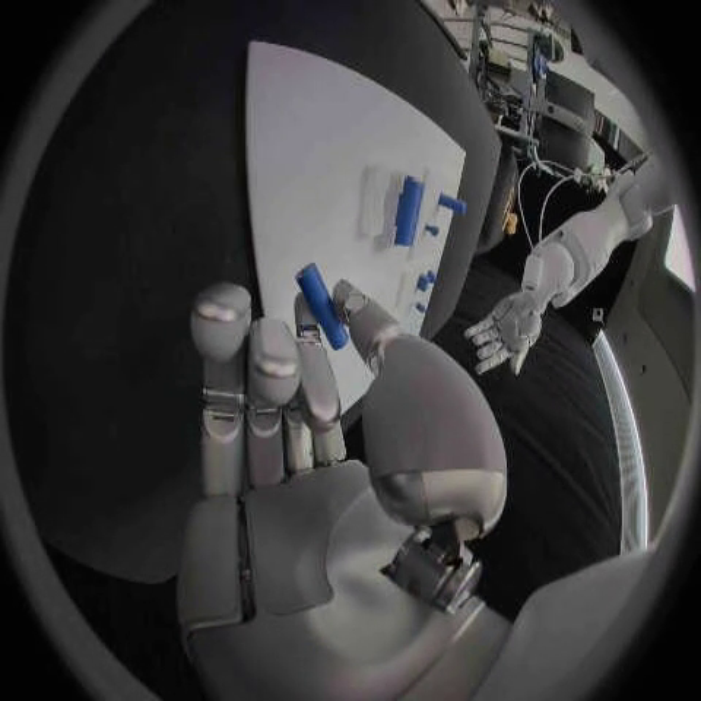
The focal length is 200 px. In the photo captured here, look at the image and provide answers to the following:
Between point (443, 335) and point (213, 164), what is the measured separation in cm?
138.5

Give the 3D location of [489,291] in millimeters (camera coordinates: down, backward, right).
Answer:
(-499, -1728, 1550)

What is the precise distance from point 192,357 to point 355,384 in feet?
0.883

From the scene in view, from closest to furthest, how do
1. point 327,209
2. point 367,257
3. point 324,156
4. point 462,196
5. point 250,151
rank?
1. point 250,151
2. point 324,156
3. point 327,209
4. point 367,257
5. point 462,196

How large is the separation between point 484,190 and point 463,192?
0.694 feet

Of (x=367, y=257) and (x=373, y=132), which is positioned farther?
(x=367, y=257)

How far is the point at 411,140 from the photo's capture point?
0.548 ft

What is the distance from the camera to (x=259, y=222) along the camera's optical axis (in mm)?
119

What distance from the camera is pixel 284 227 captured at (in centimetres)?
13.4

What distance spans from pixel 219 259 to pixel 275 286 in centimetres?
5.0

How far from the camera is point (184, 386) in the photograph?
0.438 feet

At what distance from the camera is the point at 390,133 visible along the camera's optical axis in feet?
0.481

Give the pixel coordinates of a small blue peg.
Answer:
(323,305)

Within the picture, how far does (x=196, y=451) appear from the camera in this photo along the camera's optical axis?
0.171m

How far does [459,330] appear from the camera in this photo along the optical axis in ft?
4.208

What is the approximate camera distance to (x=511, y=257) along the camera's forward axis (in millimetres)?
2075

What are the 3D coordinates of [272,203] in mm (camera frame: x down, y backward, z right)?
(-82, -118, -51)
